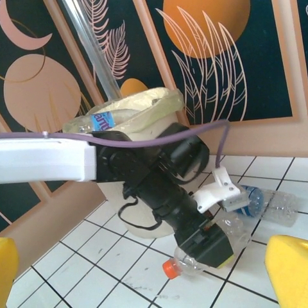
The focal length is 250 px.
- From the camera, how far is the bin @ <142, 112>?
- 47.8 cm
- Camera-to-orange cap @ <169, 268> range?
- 43.2 cm
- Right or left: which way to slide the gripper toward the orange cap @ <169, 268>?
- right
